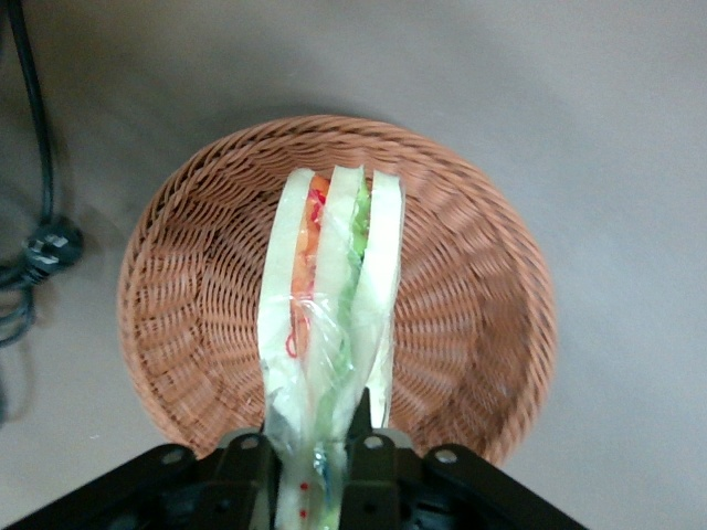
Depth reading at the sandwich at 329,330? Use cm. Answer in JSON.
Answer:
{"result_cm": 13.2}
Could you work out the distance between the spot at pixel 104,373 and the sandwich at 329,330? Use cm. Answer in JSON.
Answer:
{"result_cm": 33.0}
How far off is the basket at 199,299 from whoever took this picture? Use cm. Answer in JSON.
Answer:
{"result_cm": 33.2}
Tell me how far it is between the spot at pixel 587,459 and the basket at 199,299. Use cm. Answer in JSON.
Answer:
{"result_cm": 34.2}
Give me the depth of the spot at pixel 272,396. Use cm. Answer in JSON.
Answer:
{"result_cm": 13.0}
Can you measure the spot at pixel 50,243 to the spot at pixel 35,250? Use cm. Answer in JSON.
Answer:
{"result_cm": 1.1}
How far away does the spot at pixel 104,373 sit from the point where this was shot? Use cm. Answer in JSON.
Answer:
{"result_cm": 37.3}
